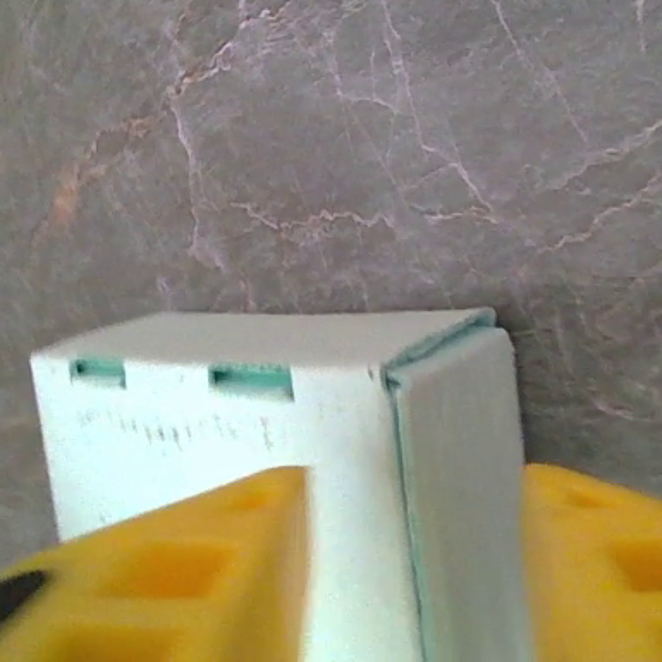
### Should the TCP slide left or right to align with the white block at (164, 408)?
left

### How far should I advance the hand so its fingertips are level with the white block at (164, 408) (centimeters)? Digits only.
3.2

